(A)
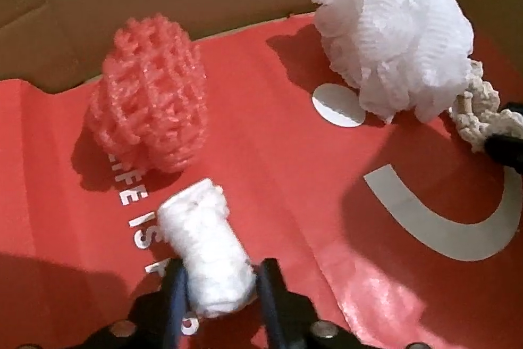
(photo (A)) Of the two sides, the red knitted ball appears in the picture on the left.
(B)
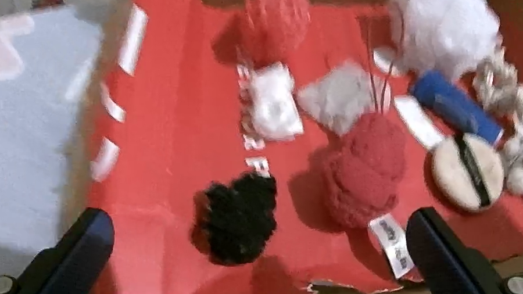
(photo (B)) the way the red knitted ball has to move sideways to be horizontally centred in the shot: left.
